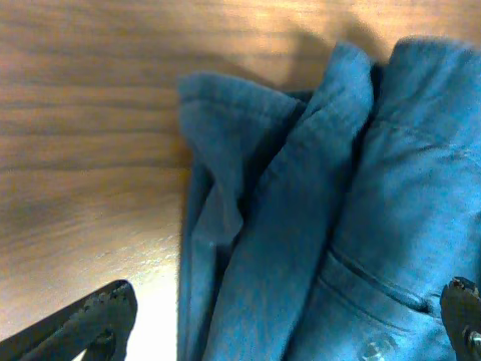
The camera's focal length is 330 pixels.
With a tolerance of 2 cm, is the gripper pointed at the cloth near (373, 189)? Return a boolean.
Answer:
False
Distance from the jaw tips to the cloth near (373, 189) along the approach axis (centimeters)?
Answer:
5.2 cm
